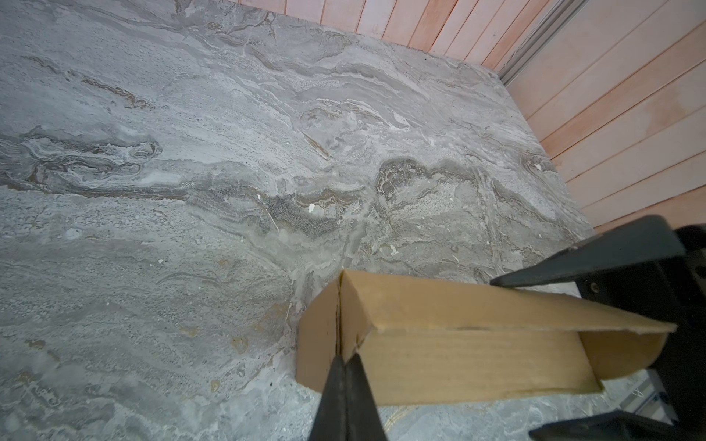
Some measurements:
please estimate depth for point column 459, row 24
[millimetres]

566 millimetres

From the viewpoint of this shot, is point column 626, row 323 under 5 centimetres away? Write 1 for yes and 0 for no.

0

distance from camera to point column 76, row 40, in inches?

11.3 inches

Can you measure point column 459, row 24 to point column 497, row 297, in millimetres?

665 millimetres

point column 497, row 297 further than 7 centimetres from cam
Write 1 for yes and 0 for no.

1

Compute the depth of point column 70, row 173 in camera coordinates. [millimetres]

232 millimetres

